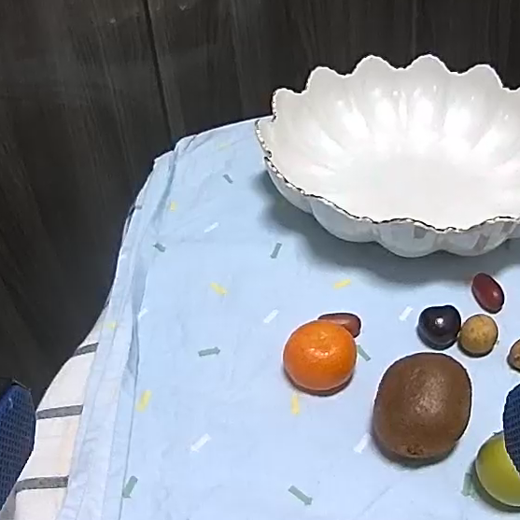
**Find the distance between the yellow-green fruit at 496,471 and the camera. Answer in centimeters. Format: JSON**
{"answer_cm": 26.1}

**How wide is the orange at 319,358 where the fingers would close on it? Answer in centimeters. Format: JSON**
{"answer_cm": 4.5}

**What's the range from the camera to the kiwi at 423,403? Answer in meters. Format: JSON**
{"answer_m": 0.286}

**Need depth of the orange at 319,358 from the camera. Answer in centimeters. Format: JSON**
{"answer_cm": 33.7}

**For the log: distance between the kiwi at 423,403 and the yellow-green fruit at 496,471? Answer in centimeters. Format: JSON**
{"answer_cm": 5.5}

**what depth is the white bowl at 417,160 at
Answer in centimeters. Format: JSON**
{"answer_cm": 54.5}

